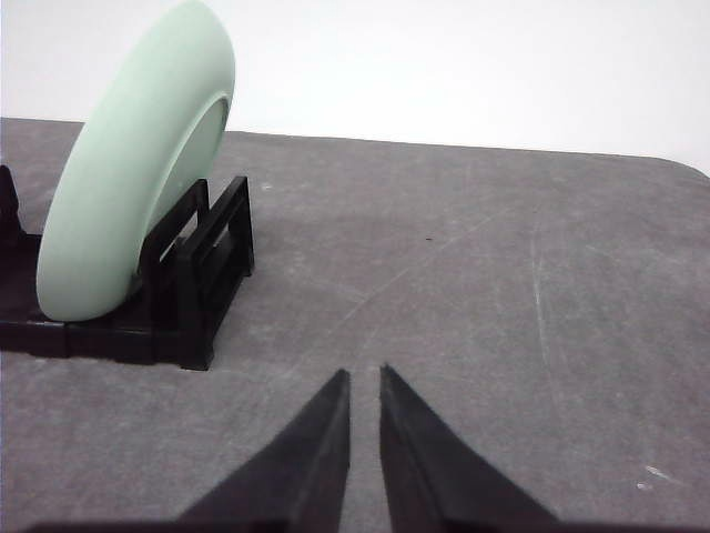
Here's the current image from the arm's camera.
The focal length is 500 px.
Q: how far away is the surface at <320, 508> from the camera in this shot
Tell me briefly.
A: It's about 79 millimeters away.
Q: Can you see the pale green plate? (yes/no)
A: Yes.
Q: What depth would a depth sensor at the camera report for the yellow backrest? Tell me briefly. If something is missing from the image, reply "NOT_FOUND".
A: NOT_FOUND
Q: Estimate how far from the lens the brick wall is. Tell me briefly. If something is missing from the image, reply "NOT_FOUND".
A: NOT_FOUND
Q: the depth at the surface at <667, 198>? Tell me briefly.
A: Depth: 574 millimeters.
